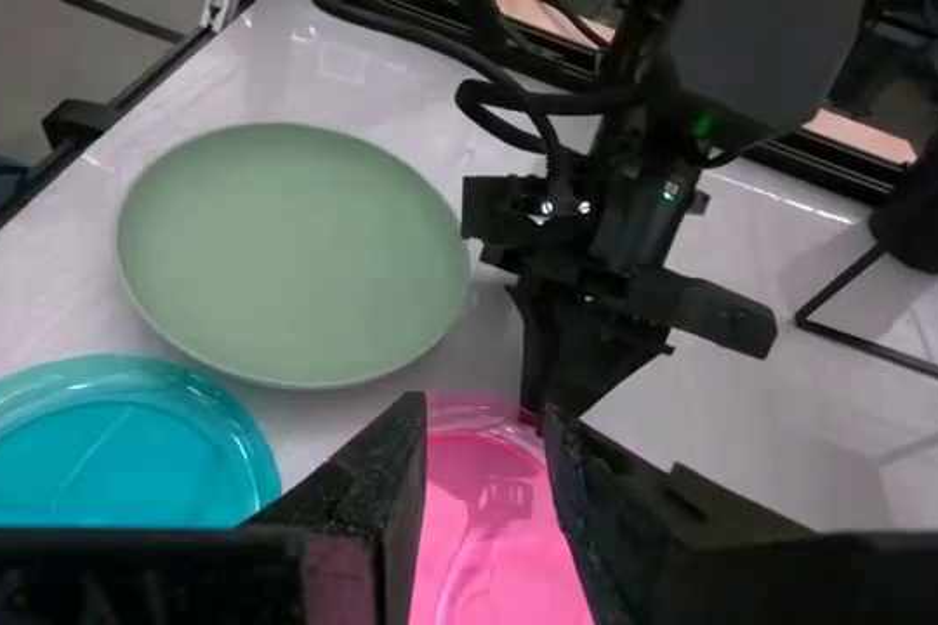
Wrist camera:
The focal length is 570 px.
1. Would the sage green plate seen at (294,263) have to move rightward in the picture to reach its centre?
Yes
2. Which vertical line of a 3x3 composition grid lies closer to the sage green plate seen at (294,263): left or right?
Left
